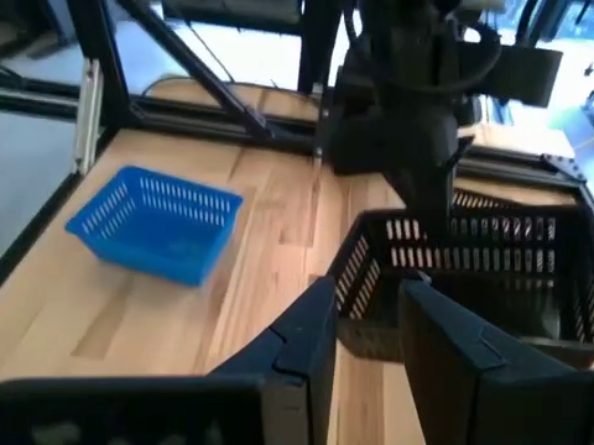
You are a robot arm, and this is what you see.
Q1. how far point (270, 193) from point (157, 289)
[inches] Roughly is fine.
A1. 8 in

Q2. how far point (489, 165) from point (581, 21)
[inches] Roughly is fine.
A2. 138 in

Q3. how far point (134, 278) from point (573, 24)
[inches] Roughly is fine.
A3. 157 in

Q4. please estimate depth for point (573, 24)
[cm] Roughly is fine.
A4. 310 cm

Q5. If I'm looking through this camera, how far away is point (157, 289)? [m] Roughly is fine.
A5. 0.45 m

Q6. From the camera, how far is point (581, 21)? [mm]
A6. 3064 mm

